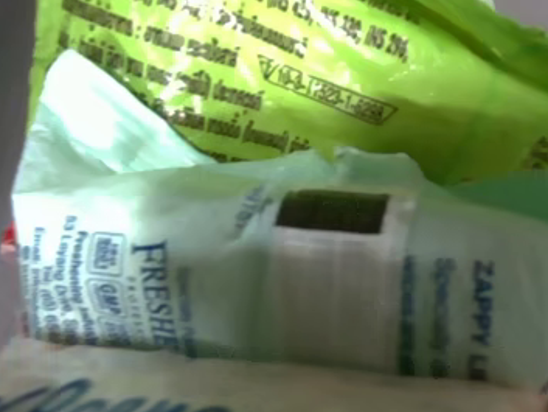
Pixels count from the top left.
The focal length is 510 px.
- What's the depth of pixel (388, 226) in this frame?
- 5.3 centimeters
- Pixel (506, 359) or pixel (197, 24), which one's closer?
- pixel (506, 359)
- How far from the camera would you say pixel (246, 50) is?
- 7.1 centimeters
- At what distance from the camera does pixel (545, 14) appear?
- 8.8 centimeters
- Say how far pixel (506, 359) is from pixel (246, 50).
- 5.1 centimeters
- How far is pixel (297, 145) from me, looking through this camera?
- 7.5 centimeters
